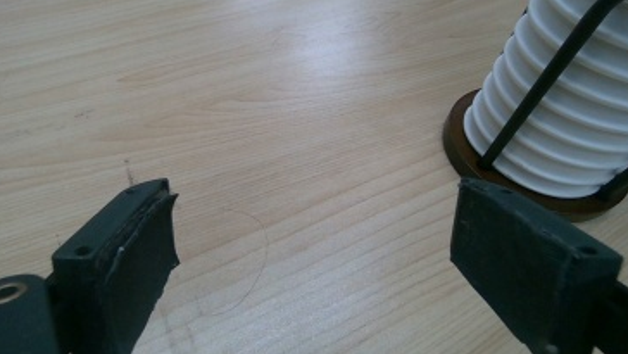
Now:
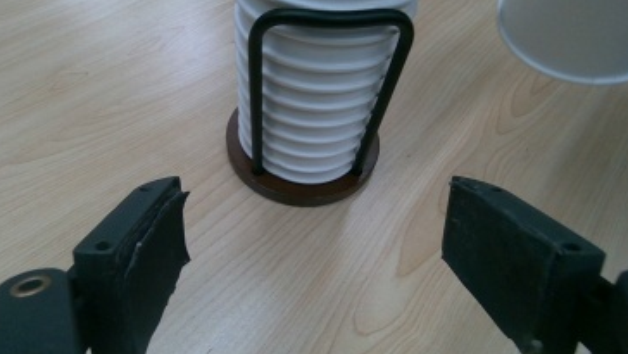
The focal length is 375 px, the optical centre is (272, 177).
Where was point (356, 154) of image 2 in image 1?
[615, 176]
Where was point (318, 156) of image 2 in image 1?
[578, 163]
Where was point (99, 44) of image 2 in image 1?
[318, 13]
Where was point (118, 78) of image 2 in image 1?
[335, 47]
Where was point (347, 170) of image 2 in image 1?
[592, 192]
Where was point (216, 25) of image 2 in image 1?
[434, 18]
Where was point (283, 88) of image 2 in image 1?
[591, 75]
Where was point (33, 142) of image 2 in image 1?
[256, 85]
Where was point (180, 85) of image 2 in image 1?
[395, 66]
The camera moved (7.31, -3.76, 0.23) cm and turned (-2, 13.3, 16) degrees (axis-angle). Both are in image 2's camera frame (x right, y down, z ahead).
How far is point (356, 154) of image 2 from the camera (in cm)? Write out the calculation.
Same point in image 1: (615, 176)
Lens distortion: small
Without the rotation = (615, 176) rotated by (2, -13.3, -16) degrees = (471, 95)
Disparity in x = 471 − 356 = 115 px
Pixels from centre = 471 − 272 = 199 px
Depth = (focal length × move right − pixels from centre × move ahead) ÷ disparity = (375 × 7.31 − 199 × 0.23) ÷ 115 = (2741.25 − 45.77) ÷ 115 = 2695.48 ÷ 115 = 23.4 cm
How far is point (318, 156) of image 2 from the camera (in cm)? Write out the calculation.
Same point in image 1: (578, 163)
Lens distortion: small
Without the rotation = (578, 163) rotated by (2, -13.3, -16) degrees = (442, 91)
Disparity in x = 442 − 318 = 124 px
Pixels from centre = 442 − 272 = 170 px
Depth = (focal length × move right − pixels from centre × move ahead) ÷ disparity = (375 × 7.31 − 170 × 0.23) ÷ 124 = (2741.25 − 39.1) ÷ 124 = 2702.15 ÷ 124 = 21.8 cm
